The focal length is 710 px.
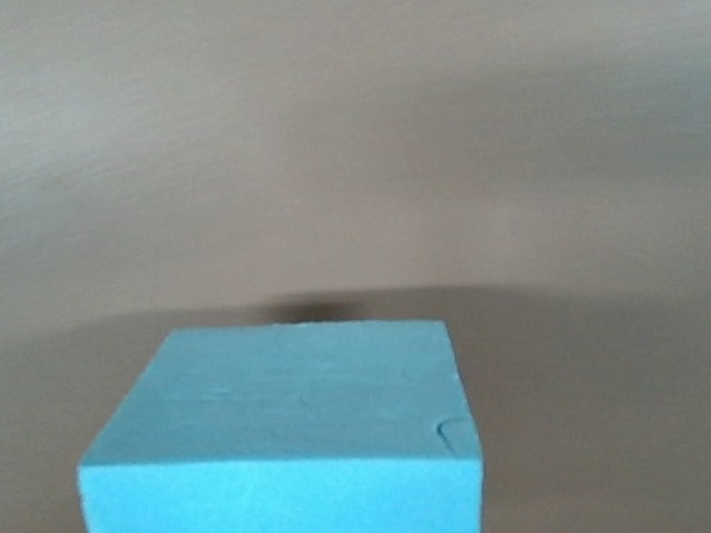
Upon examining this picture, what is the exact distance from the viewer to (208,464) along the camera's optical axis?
104mm

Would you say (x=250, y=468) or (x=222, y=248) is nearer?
(x=250, y=468)

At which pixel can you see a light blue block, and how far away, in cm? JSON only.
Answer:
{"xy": [282, 502], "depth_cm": 10.5}

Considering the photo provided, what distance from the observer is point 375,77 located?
0.19 m

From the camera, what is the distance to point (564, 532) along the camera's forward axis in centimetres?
21.2

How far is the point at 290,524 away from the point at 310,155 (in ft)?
0.36

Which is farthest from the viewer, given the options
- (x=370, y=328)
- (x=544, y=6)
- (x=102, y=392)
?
(x=102, y=392)

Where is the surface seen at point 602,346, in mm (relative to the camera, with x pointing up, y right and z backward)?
(-23, 71, -201)

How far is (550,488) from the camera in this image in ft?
0.69

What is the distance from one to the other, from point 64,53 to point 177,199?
0.05 m

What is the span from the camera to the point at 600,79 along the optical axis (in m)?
0.19

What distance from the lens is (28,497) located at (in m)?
0.21

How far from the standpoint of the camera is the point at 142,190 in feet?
0.64

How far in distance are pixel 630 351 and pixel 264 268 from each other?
0.11 m

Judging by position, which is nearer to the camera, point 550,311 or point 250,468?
point 250,468

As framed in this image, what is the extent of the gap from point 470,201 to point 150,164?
88 mm

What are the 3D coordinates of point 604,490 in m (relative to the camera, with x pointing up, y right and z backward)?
(-0.068, 0.075, -0.209)

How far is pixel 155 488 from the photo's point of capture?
105 mm
